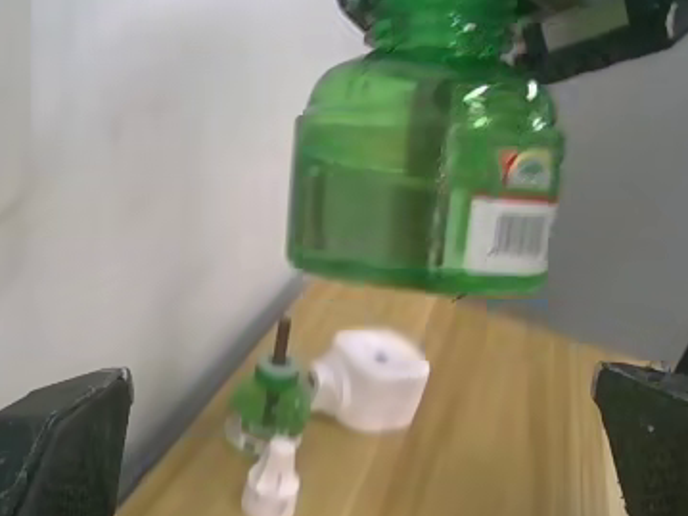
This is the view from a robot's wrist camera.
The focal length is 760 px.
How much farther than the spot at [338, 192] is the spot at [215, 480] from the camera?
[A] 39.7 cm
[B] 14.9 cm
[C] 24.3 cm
C
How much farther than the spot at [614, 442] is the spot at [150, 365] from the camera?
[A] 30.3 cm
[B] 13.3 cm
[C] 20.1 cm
A
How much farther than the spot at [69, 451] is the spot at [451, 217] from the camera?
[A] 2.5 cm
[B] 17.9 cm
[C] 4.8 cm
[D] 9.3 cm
C
